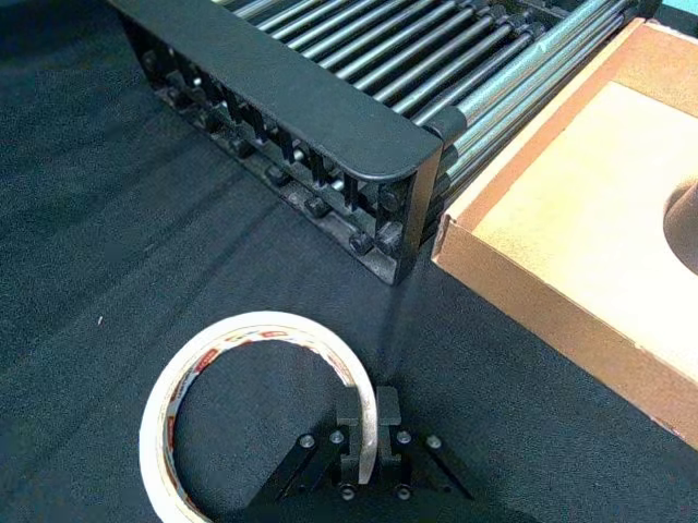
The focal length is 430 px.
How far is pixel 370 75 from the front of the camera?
0.272 meters

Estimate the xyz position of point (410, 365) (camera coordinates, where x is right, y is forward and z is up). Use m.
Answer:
(0.026, 0.189, -0.043)

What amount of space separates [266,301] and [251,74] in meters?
0.100

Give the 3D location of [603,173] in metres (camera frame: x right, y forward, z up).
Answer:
(0.144, 0.243, 0.054)

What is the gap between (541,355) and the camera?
0.190 metres

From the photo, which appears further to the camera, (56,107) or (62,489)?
(56,107)

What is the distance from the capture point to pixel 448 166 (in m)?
0.173

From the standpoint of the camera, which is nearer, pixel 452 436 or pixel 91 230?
pixel 452 436

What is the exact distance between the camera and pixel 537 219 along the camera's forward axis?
22.8 centimetres

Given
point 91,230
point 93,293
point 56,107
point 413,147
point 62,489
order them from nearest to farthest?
point 413,147 → point 62,489 → point 93,293 → point 91,230 → point 56,107

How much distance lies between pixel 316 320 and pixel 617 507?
139mm

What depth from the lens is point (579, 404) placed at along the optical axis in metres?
0.179

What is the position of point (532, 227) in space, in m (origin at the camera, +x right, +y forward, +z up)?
(0.095, 0.225, 0.022)

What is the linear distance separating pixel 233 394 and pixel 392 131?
0.126 m

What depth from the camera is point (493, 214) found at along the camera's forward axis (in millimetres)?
230

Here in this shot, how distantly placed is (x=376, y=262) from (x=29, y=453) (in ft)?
0.547

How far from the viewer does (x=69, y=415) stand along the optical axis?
0.180m

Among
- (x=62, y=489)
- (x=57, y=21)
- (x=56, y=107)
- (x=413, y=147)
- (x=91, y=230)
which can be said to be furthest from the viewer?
(x=57, y=21)

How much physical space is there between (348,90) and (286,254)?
9.4 centimetres

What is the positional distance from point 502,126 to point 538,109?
4.2 cm

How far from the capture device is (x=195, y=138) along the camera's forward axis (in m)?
0.267

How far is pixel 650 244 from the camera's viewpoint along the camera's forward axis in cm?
21.8
